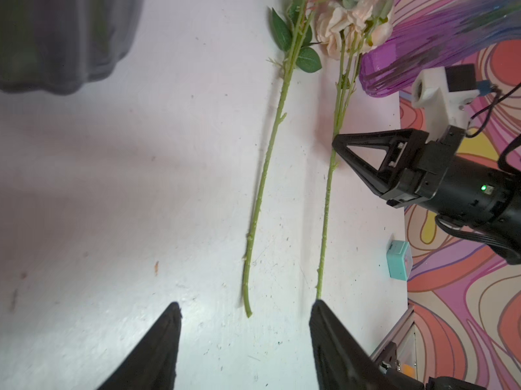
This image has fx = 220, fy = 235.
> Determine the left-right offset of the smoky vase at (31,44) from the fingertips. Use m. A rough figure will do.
left 0.07 m
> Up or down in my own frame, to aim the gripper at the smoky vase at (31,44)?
up
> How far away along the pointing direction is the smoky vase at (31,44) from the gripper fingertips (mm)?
approx. 28 mm
